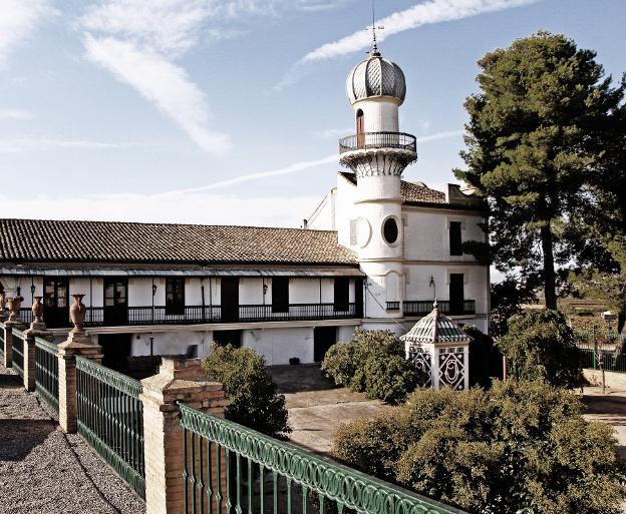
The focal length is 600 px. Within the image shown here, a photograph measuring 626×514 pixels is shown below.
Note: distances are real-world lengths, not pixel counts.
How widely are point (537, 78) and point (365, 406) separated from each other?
19.9 metres

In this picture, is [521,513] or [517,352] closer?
[521,513]

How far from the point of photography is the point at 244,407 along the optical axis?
33.4ft

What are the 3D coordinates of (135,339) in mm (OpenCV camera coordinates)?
(-7822, 3634, 26641)

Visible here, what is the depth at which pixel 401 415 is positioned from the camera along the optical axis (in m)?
8.99

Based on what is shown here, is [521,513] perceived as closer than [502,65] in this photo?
Yes

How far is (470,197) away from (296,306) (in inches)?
498

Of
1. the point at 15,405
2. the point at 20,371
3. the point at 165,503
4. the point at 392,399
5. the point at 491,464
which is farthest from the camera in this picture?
the point at 392,399

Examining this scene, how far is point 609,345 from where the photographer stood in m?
34.5

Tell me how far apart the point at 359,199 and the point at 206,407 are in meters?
26.6

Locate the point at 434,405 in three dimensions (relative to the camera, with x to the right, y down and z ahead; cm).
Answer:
(183, 223, 905)

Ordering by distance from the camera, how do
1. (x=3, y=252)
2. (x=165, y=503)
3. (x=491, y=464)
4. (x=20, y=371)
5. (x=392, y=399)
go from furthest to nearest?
(x=3, y=252), (x=392, y=399), (x=20, y=371), (x=491, y=464), (x=165, y=503)

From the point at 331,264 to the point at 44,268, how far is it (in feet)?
44.4

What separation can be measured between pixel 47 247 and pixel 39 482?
20.4 metres

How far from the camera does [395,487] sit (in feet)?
9.96

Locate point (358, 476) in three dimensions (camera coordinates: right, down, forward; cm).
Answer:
(24, 116, 319)

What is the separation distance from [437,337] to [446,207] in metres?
14.7

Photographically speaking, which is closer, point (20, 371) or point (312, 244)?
point (20, 371)

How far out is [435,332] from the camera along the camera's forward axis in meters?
20.5

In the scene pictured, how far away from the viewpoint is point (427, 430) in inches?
332

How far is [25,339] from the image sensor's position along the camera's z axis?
13273mm

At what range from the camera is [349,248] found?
1294 inches

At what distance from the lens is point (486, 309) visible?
115 feet
